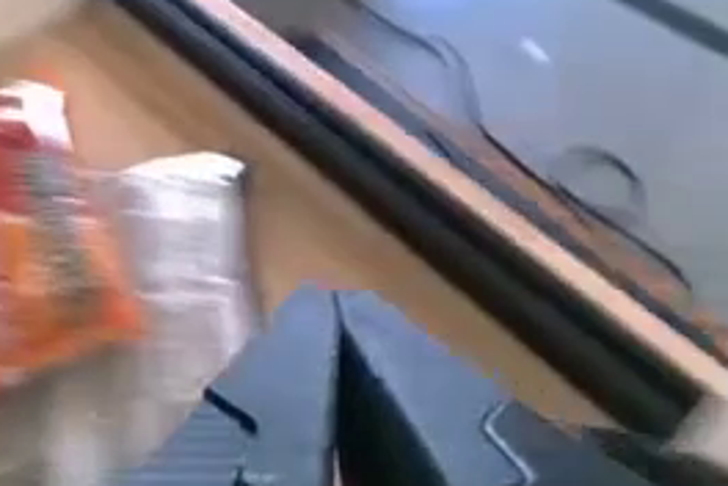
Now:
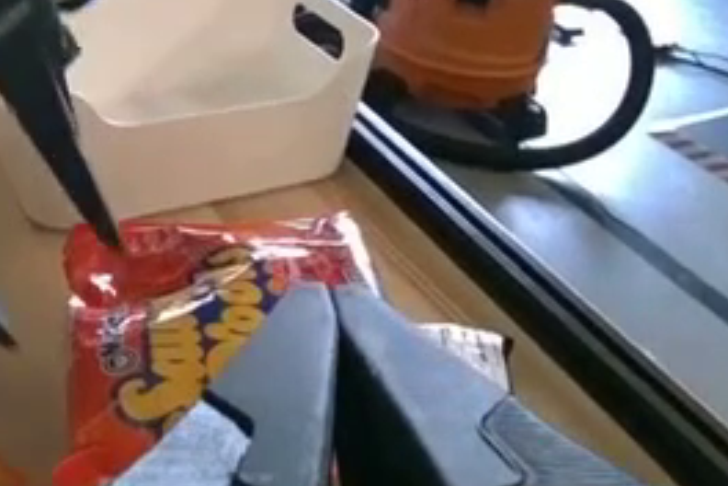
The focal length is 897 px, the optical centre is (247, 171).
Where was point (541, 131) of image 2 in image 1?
out of view
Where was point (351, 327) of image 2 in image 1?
on the gripper
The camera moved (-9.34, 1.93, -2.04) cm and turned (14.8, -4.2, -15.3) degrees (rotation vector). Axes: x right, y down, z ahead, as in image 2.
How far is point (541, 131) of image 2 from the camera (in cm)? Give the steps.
Match in image 1: out of view, so can't triangulate
Depth ≈ 234.6 cm
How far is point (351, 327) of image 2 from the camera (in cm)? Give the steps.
Match in image 1: it moves with the camera, so can't triangulate
Depth ≈ 9.2 cm
